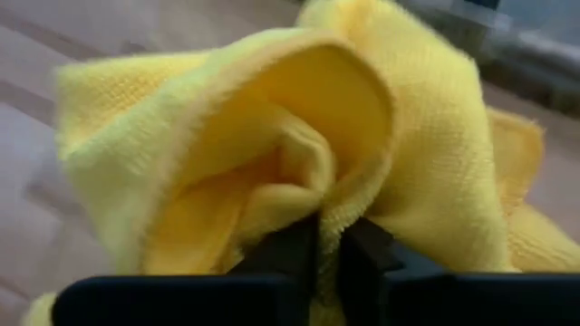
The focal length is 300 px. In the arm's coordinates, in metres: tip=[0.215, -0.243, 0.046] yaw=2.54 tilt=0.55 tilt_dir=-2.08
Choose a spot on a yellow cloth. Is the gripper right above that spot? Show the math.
Yellow cloth: pixel (324, 117)
Spot straight below the gripper: (320, 215)
Offset right in the picture: about -0.001 m
Offset up in the picture: about 0.027 m
Picture right, in the arm's axes = (cos(yaw), sin(yaw)) = (cos(2.54), sin(2.54)) = (-0.824, 0.566)
Picture up, in the arm's axes = (-sin(yaw), cos(yaw)) = (-0.566, -0.824)
Move = offset right * picture right + offset up * picture up = -0.001 * (-0.824, 0.566) + 0.027 * (-0.566, -0.824) = (-0.014, -0.023) m
New position = tip + move = (0.215, -0.243) + (-0.014, -0.023) = (0.201, -0.266) m
Distance to move = sqrt((-0.014)^2 + (-0.023)^2) = 0.027 m
Lined up (within 0.02 m)? 0.027 >= 0.02, so no
